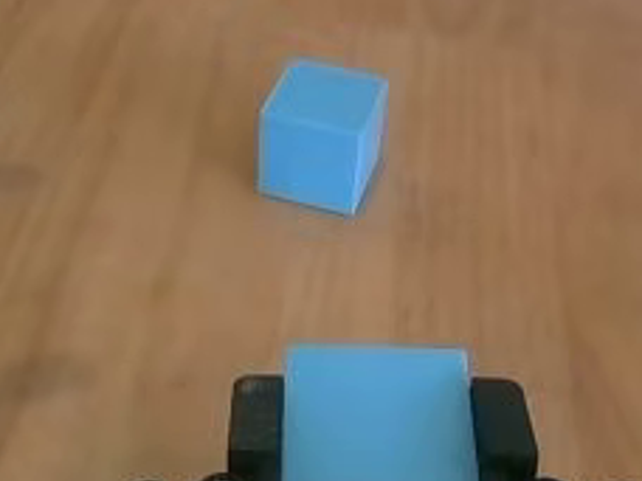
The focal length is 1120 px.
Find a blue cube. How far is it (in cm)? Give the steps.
Pixel: (328, 111)
Edges: (307, 203), (332, 67)
Apparent size = sqrt((332 - 307)^2 + (203 - 67)^2) = 138 px
Physical size: about 4.1 cm
Distance from the camera = focal length * physical size / apparent size = 1120 * 4.1 / 138 = 33.3 cm
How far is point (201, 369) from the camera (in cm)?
27.5
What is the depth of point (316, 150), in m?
0.31
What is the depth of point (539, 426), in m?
0.27
